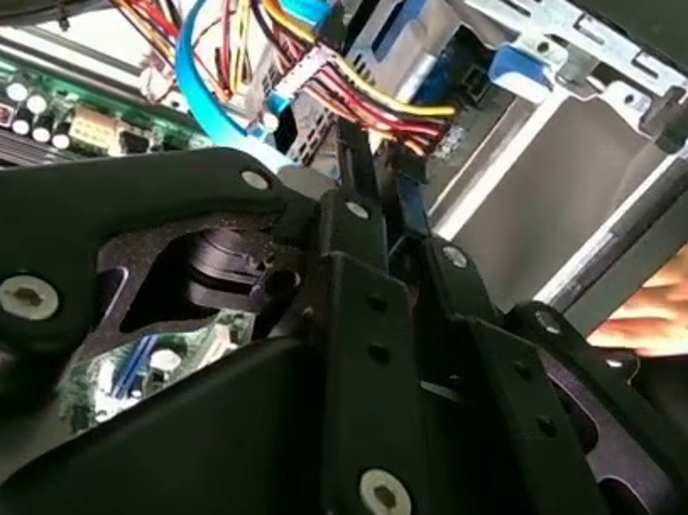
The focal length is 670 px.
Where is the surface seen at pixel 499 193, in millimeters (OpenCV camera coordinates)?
(69, -29, 299)

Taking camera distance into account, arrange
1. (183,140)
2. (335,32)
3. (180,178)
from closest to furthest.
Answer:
(180,178) < (335,32) < (183,140)

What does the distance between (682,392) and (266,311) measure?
0.625 metres

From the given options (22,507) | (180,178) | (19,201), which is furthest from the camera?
(180,178)

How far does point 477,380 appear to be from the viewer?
95mm

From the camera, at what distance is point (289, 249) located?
0.115 meters

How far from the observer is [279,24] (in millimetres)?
161

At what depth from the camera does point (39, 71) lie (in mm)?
299

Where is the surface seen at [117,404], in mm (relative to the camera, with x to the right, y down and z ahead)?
(-154, 100, 456)

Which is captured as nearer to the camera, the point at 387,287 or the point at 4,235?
the point at 4,235

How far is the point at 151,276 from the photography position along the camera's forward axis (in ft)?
0.349

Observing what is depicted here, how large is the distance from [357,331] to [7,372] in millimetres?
40

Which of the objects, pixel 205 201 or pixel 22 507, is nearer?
pixel 22 507

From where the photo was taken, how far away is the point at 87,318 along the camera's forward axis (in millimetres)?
71

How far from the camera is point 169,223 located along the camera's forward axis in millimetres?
94

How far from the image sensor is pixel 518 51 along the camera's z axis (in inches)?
7.12

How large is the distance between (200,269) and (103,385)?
37.4cm

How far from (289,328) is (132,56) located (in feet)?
0.813

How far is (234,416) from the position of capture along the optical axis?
7.5cm

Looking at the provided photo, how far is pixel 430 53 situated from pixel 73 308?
0.145 meters

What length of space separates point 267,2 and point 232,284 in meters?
0.083

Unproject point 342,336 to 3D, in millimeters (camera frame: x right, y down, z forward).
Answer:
(0, 10, 83)
